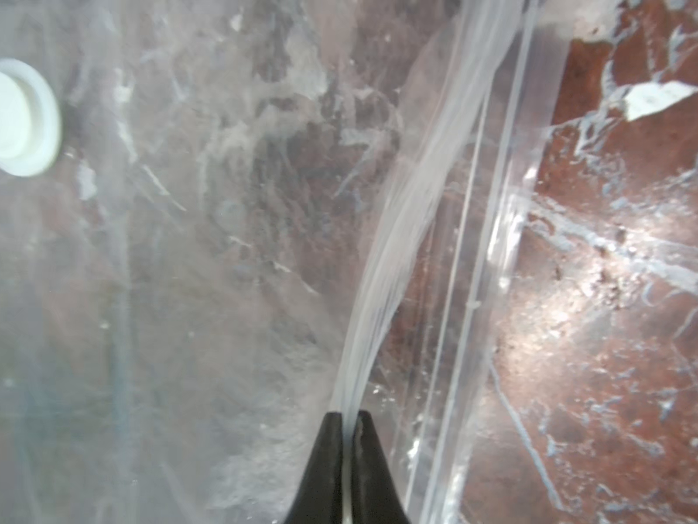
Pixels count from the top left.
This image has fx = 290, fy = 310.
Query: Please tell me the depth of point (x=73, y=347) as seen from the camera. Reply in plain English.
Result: From the lens, point (x=73, y=347) is about 0.187 metres away.
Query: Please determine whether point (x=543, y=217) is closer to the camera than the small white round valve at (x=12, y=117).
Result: yep
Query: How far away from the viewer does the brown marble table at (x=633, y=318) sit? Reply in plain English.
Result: In camera coordinates, the brown marble table at (x=633, y=318) has a depth of 0.096 metres.
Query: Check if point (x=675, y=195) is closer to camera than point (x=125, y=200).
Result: yep
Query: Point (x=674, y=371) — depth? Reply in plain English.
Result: Point (x=674, y=371) sits 0.095 metres from the camera.
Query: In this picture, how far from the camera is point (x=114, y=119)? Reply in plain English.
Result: Looking through the camera, point (x=114, y=119) is about 0.147 metres away.
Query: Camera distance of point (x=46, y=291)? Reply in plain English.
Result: The z-distance from the camera to point (x=46, y=291) is 0.186 metres.
